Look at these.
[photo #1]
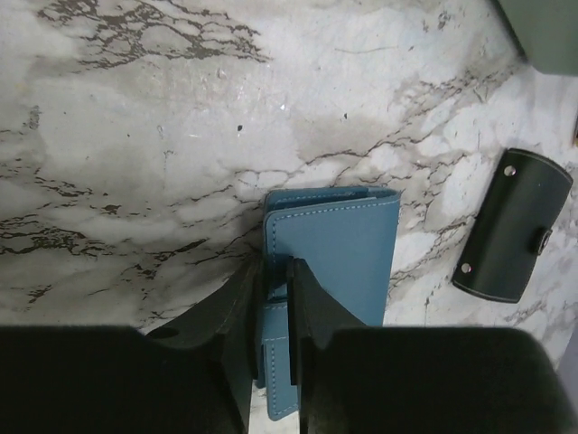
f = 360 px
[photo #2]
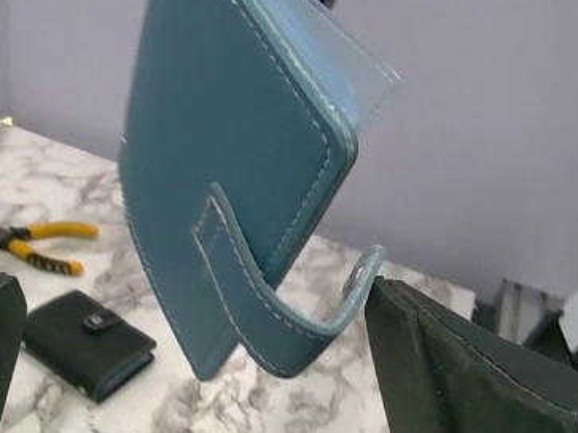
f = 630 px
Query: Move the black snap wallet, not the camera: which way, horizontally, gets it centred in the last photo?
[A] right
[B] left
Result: A
